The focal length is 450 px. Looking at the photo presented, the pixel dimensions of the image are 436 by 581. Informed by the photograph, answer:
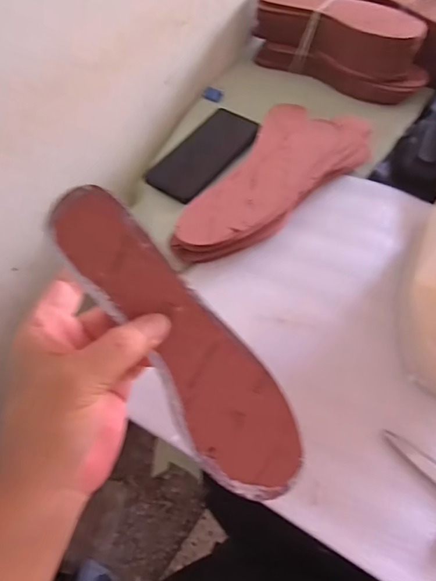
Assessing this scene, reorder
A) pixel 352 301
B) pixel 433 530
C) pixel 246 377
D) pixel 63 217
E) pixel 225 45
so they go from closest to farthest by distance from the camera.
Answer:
pixel 63 217, pixel 246 377, pixel 433 530, pixel 352 301, pixel 225 45

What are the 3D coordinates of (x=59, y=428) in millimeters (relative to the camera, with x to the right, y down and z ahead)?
(-83, 72, 233)

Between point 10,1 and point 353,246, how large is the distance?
400mm

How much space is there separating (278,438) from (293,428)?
0.039ft

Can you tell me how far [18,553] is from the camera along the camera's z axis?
0.249m

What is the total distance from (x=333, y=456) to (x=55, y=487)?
0.697ft

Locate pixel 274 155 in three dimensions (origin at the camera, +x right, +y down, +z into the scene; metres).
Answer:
(0.067, -0.161, 0.534)

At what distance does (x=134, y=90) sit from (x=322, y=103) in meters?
0.276

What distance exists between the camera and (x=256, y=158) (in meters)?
0.535

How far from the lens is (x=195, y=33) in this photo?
0.593 meters

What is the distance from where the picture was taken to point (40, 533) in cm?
25.1

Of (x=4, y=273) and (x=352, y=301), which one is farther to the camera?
(x=4, y=273)

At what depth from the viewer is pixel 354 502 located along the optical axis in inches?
13.32

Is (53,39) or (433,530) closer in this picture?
(433,530)

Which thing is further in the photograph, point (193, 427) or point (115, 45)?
point (115, 45)

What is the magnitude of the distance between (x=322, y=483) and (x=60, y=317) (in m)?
0.231

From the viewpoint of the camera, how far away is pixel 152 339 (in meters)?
0.258

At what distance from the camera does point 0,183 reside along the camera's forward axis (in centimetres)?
48.3

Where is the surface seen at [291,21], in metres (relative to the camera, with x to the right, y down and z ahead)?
(0.105, -0.385, 0.640)

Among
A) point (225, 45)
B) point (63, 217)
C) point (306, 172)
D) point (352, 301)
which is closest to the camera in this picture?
point (63, 217)

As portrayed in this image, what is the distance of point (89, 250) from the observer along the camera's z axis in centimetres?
25.7

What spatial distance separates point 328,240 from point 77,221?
314 millimetres

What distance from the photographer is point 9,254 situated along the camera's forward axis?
1.746 ft
